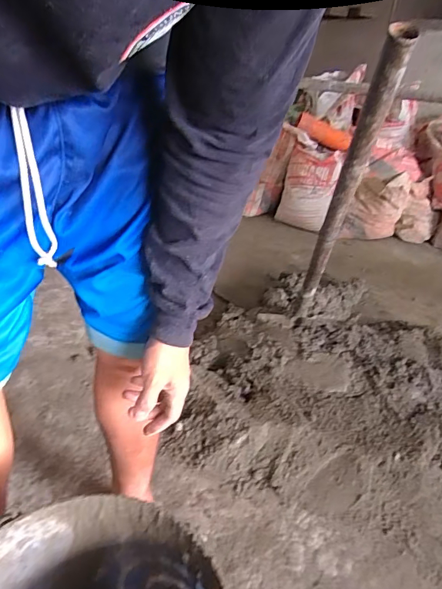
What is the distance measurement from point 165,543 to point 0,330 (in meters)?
0.316

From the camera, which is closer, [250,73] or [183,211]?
[250,73]

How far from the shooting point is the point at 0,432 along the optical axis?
55.9cm

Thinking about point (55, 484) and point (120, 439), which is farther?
point (55, 484)

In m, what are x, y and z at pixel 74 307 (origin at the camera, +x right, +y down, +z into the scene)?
(-0.491, 0.042, 1.377)

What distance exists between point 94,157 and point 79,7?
0.245 m

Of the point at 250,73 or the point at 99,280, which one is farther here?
the point at 99,280

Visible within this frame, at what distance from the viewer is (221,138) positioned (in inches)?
14.97

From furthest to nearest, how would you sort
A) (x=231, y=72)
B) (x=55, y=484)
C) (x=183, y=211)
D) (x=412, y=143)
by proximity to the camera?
(x=412, y=143), (x=55, y=484), (x=183, y=211), (x=231, y=72)

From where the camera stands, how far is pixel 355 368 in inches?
43.46

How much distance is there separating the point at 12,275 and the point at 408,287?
168.5cm

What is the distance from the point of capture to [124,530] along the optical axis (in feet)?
1.640

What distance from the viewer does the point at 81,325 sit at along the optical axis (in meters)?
1.311

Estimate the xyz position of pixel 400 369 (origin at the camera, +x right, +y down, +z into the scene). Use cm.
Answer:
(47.9, 20.0, 109.6)

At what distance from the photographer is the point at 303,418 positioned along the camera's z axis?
3.082 feet

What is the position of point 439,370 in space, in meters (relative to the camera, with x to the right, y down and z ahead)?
(0.608, 0.211, 1.142)

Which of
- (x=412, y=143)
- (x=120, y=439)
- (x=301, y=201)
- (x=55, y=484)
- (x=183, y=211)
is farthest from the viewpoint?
(x=412, y=143)

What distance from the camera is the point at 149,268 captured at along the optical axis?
1.509 ft

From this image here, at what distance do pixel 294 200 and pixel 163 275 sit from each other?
1.783 meters

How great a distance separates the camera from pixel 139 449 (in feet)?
2.181

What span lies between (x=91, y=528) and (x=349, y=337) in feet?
2.980

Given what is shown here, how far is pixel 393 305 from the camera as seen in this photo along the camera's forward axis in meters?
1.606

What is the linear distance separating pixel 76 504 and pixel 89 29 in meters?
0.474
